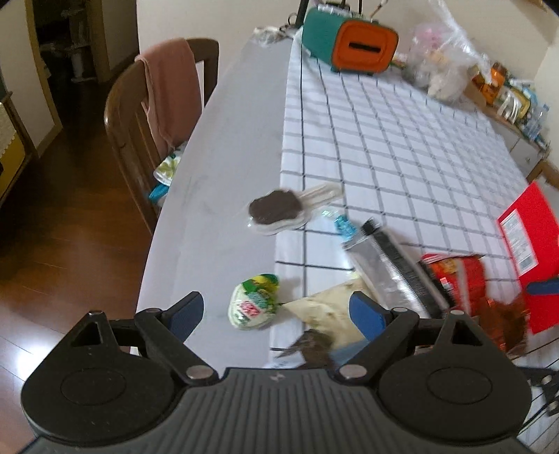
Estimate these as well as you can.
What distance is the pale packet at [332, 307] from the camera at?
18.1 cm

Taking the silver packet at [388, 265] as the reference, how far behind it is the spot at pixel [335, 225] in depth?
5.5 cm

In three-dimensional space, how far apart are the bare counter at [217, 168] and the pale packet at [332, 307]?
20.1 cm

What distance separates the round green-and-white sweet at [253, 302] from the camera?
19.5 cm

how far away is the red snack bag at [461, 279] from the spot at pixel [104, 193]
150.5 cm

